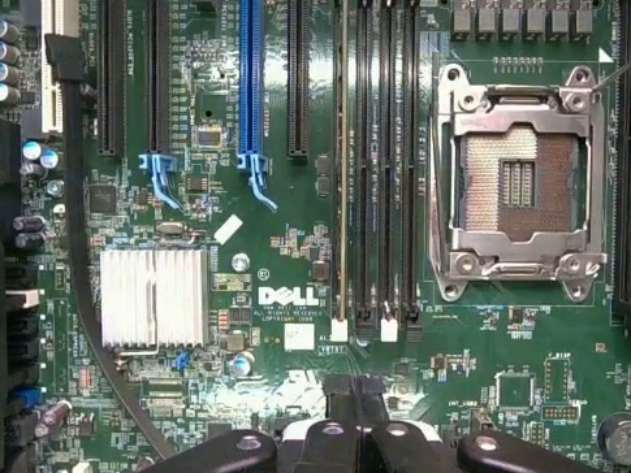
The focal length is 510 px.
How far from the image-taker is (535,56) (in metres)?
0.22

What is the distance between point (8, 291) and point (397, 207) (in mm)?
173

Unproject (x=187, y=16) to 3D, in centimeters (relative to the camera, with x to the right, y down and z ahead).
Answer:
(-5.6, -9.6, 22.4)

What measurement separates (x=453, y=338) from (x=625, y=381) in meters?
0.08

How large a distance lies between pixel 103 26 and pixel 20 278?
0.376 ft

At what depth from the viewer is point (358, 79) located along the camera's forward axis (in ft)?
0.72

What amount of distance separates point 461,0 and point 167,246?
167 millimetres

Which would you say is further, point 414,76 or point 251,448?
point 414,76

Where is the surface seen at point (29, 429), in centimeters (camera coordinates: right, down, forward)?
(-12.5, 8.4, 22.3)

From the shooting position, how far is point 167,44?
224 millimetres

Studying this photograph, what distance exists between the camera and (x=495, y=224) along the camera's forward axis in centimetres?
22.0

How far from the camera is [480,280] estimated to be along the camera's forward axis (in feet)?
0.72

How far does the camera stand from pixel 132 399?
224 mm

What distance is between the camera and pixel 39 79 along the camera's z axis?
0.23 m

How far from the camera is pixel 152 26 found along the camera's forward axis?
22.1 centimetres

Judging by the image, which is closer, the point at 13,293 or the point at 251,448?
the point at 251,448

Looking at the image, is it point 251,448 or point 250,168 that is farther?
point 250,168

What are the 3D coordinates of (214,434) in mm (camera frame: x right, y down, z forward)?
(-45, 89, 229)

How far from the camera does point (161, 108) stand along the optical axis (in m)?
0.22

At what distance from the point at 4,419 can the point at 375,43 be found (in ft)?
0.74
